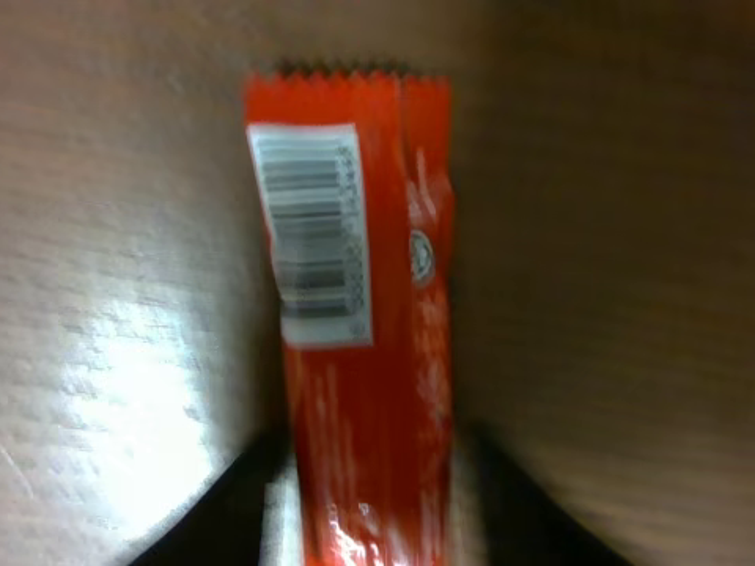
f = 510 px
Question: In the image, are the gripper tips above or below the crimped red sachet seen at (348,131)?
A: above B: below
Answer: B

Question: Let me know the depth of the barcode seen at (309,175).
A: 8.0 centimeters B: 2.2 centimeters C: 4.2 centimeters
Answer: A

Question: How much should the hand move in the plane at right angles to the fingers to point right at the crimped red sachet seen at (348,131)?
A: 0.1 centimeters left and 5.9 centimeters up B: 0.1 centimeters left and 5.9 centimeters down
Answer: A

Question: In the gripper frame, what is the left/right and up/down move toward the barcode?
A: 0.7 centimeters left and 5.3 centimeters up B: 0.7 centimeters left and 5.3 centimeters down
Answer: A

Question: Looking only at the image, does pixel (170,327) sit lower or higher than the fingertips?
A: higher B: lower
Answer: A

